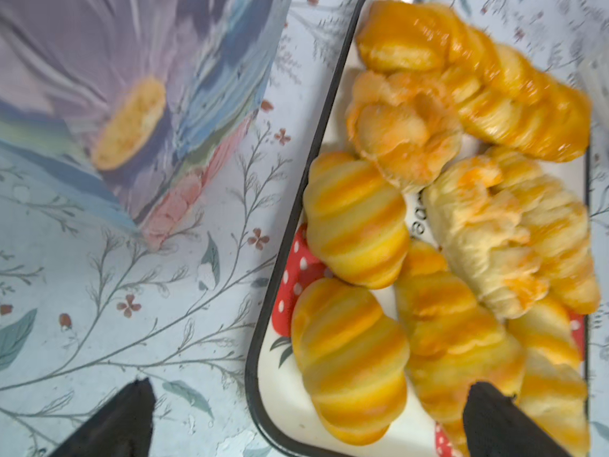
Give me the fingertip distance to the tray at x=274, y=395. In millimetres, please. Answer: 142
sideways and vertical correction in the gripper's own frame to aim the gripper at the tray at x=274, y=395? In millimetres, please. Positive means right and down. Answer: (-19, 112)
